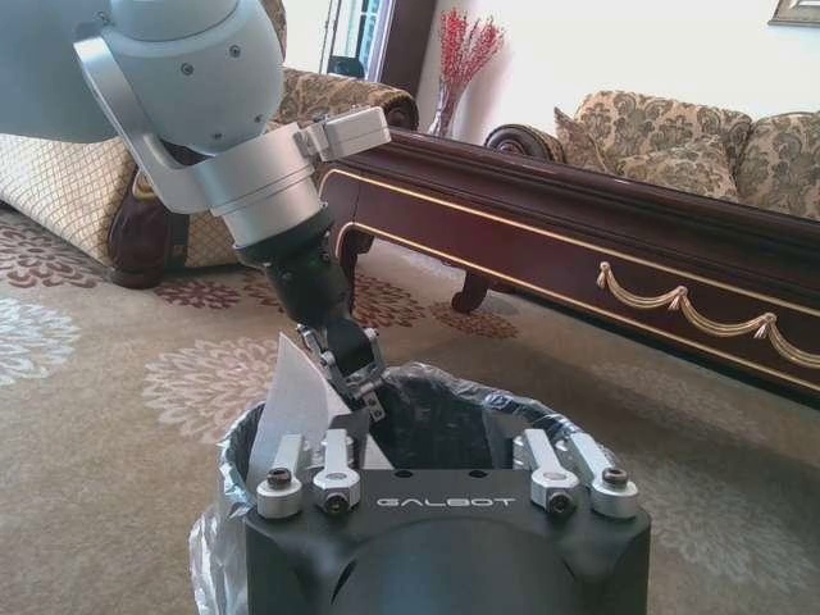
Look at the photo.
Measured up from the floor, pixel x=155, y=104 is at 0.473 meters.
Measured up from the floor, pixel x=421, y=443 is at 0.272 meters.
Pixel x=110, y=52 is 0.492 meters above the floor.
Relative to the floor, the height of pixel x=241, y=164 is 0.450 meters.
